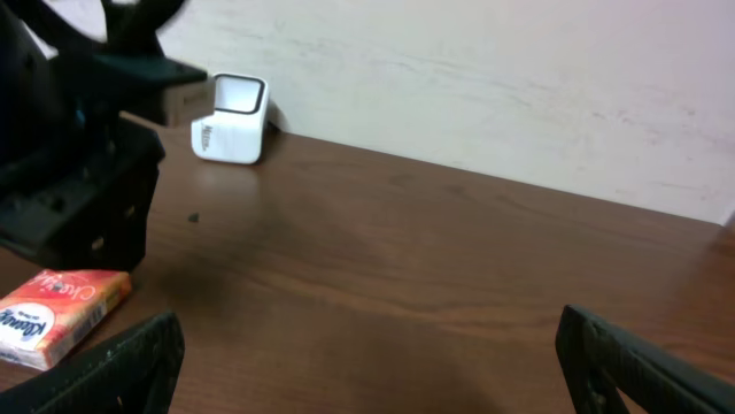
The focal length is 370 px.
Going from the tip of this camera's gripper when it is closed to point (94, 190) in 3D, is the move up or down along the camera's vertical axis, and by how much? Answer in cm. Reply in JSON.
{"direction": "up", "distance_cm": 4.1}

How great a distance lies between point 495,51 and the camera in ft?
1.671

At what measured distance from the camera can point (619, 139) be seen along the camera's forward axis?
55.2 centimetres

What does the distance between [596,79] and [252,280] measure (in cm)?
52.2

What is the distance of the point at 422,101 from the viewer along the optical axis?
554mm

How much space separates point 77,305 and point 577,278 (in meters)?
0.445

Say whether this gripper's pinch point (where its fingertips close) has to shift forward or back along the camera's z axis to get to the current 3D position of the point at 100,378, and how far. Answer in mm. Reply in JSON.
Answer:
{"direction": "back", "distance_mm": 29}

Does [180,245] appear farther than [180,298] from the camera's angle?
Yes

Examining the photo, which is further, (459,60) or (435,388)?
(459,60)

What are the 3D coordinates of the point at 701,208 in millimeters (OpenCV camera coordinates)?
(540, 5, 592)

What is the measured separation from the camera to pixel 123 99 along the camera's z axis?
0.169 metres

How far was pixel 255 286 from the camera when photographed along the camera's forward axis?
317 mm

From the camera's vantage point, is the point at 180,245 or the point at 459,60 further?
the point at 459,60

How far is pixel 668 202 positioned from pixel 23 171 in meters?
0.766

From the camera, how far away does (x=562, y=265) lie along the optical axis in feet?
1.370

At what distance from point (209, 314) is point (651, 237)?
0.561 metres

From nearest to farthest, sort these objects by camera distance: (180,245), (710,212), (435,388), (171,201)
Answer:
(435,388), (180,245), (171,201), (710,212)

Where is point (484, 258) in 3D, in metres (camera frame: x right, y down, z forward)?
(0.130, 0.057, 0.404)

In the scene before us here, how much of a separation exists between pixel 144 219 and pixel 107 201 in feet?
0.129

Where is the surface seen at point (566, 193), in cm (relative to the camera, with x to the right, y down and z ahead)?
(31.8, -1.8, 58.3)

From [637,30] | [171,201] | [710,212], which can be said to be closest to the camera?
[171,201]

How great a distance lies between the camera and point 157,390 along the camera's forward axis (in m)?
0.084

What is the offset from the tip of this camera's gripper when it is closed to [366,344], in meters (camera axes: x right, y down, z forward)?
(0.002, 0.072, 0.191)

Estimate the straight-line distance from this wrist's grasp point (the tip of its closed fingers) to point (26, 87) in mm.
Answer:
141

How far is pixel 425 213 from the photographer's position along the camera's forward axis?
0.464 meters

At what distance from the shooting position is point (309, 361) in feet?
0.871

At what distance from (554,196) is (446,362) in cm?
39.2
